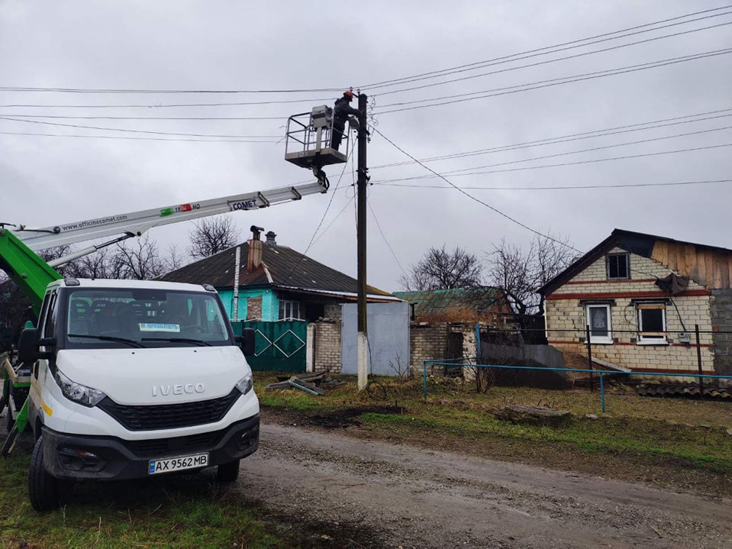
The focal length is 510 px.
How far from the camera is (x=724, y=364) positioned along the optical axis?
1613cm

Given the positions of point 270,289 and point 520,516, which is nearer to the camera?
point 520,516

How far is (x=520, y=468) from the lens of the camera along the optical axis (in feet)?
21.5

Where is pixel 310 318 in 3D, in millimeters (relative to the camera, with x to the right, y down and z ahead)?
(-2805, 2230, 25607)

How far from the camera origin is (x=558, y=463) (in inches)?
267

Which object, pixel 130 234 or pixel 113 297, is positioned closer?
pixel 113 297

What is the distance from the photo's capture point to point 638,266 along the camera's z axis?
17601 millimetres

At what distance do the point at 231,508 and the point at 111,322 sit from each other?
2170mm

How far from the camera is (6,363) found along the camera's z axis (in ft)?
24.9

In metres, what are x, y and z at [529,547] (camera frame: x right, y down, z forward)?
(1.31, 2.19, 4.09)

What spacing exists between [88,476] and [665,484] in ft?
20.0

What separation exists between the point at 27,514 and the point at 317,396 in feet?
26.3

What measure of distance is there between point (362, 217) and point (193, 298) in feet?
23.2

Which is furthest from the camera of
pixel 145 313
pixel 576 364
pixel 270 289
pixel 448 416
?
pixel 270 289

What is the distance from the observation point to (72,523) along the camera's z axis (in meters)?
4.37

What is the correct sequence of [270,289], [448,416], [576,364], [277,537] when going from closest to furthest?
[277,537]
[448,416]
[576,364]
[270,289]

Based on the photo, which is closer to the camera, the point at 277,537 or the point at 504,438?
the point at 277,537

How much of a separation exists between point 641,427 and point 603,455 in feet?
6.26

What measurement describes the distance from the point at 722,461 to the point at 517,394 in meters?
6.02

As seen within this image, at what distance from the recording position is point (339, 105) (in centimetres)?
1270

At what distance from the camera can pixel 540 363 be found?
46.9ft

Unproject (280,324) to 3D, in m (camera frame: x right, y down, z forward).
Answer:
(-3.08, 1.82, 18.36)

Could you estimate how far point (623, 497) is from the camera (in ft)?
17.8
